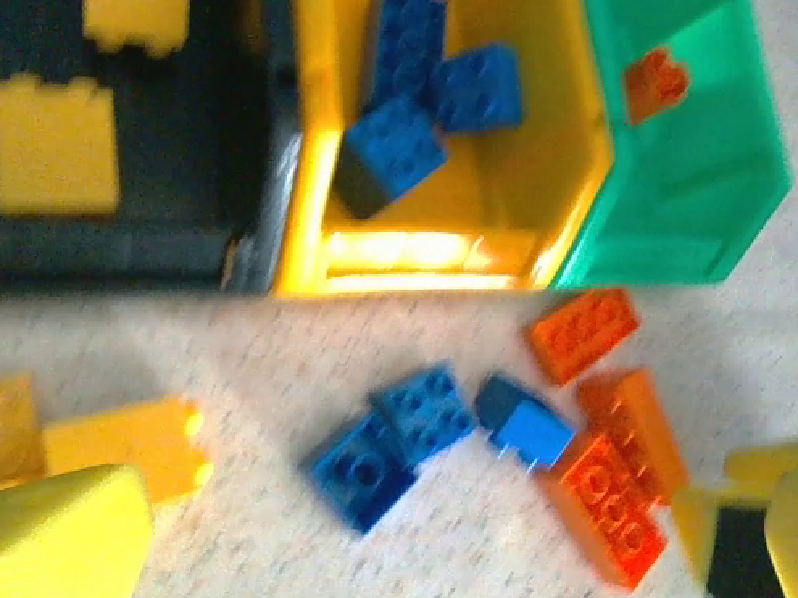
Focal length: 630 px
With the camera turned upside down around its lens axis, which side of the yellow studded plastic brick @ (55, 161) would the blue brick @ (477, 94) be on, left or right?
Left.
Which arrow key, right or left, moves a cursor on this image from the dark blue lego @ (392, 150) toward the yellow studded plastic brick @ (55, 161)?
Left.
